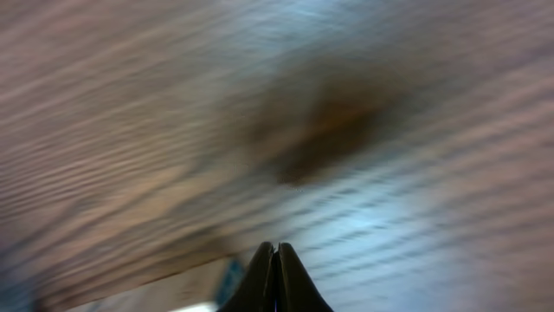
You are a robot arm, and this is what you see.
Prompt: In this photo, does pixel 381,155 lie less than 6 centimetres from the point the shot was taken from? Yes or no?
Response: no

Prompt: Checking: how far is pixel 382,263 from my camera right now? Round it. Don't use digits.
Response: twelve centimetres

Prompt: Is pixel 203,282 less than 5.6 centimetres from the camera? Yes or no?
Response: no

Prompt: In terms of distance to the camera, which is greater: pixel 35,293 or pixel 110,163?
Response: pixel 35,293

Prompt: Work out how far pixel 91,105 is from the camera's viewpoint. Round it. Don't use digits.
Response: twelve centimetres

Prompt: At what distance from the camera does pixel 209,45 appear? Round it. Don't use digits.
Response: eleven centimetres

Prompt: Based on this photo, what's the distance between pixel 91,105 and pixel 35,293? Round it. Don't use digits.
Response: thirteen centimetres

